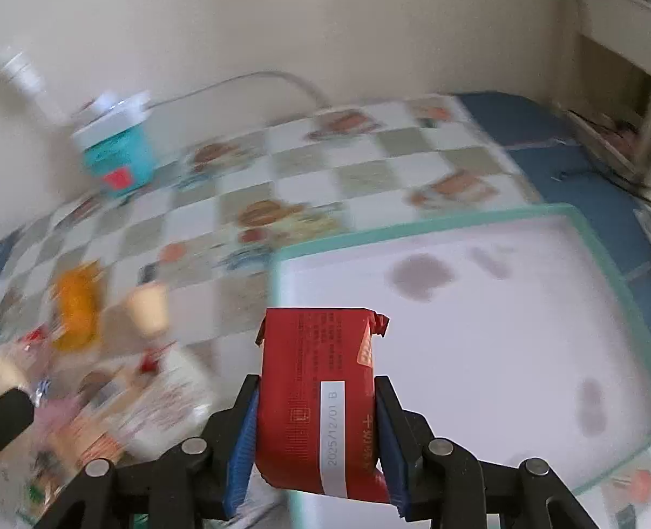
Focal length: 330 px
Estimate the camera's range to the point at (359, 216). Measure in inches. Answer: 12.4 in.
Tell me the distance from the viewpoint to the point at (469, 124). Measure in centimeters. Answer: 40.4 cm.
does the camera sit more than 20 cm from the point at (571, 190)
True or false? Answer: True.
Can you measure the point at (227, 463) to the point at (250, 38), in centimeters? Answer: 46.8 cm.
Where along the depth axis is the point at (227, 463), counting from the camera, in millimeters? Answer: 66 mm.
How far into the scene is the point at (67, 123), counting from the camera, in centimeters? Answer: 33.6 cm.
